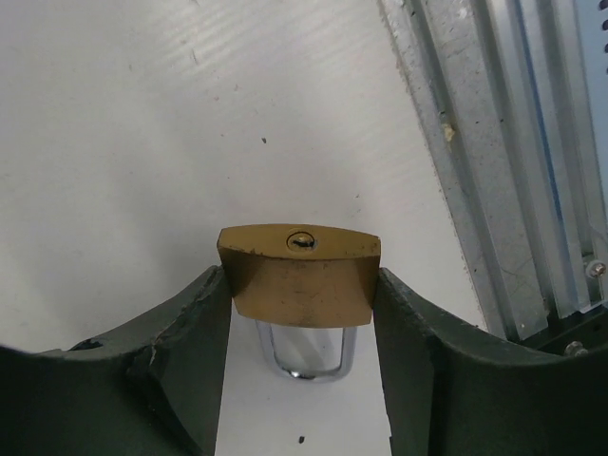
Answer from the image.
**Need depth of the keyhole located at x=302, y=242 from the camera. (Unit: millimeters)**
I'd estimate 126 millimetres.

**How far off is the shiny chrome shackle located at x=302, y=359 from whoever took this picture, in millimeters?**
Around 210 millimetres.

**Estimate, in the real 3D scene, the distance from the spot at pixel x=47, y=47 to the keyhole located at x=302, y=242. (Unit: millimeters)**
~122 millimetres

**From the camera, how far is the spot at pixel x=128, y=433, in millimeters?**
Estimated at 64 millimetres.

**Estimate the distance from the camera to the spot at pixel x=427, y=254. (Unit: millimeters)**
Approximately 203 millimetres.

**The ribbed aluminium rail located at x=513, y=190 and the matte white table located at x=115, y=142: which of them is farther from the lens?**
The ribbed aluminium rail lies farther out.

